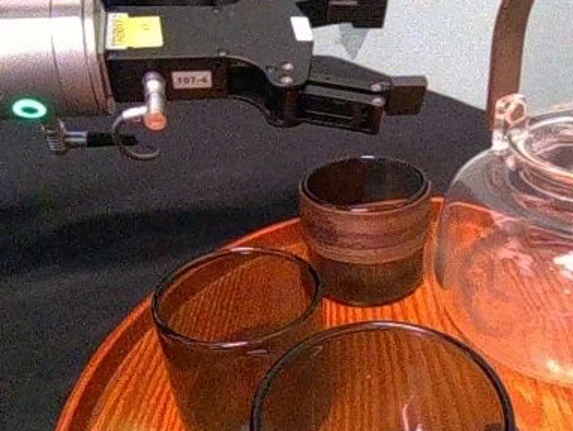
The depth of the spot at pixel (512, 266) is 231 millimetres.
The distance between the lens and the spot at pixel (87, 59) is 277 millimetres.
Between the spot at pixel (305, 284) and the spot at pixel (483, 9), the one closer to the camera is the spot at pixel (305, 284).
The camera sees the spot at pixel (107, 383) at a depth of 270 millimetres.
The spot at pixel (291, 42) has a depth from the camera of 294 millimetres.
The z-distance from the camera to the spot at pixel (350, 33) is 762 millimetres.
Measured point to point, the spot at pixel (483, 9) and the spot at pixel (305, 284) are 415 millimetres apart.
